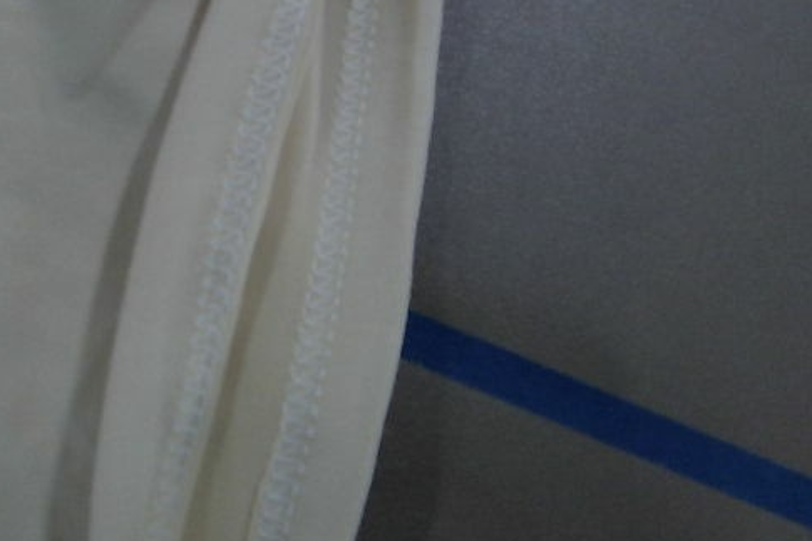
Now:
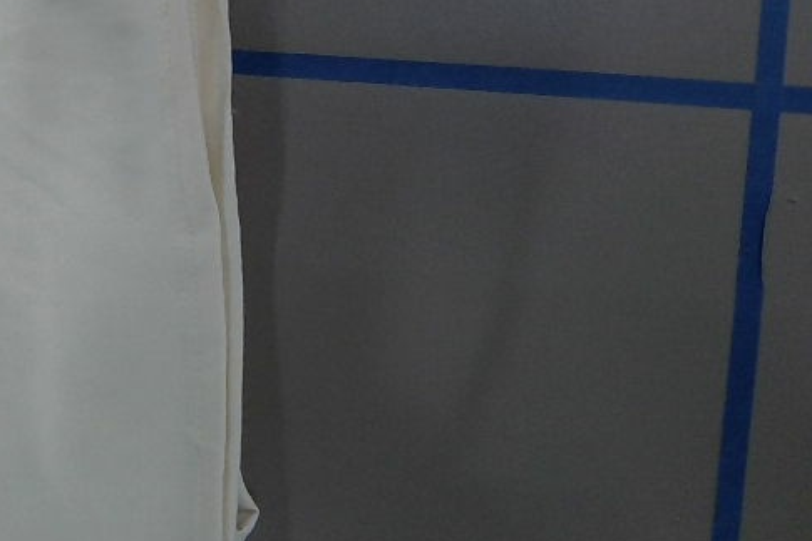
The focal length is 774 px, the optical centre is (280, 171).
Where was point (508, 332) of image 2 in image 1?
out of view
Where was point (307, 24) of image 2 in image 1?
[536, 301]
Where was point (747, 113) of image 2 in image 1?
out of view
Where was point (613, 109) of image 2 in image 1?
out of view
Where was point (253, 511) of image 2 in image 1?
out of view
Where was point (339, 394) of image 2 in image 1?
out of view
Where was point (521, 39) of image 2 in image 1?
out of view
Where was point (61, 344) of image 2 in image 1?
out of view
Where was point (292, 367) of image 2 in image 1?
out of view
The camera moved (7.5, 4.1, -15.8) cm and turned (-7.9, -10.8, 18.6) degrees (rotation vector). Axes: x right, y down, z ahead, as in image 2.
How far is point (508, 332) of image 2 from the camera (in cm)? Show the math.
In image 1: out of view, so can't triangulate
Estimated depth ≈ 29.9 cm
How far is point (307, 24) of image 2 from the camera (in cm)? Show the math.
In image 1: (536, 301)
Lens distortion: small
With the camera's turn undone = (536, 301) rotated by (7.9, 10.8, -18.6) degrees = (720, 81)
Parallax in x = 720 − 307 = 413 px
Pixels from centre = 720 − 280 = 440 px
Depth = (focal length × move right − pixels from centre × move ahead) / parallax = (774 × 7.5 − 440 × (-15.8)) / 413 = (5805 − (-6952)) / 413 = 12757 / 413 = 30.9 cm
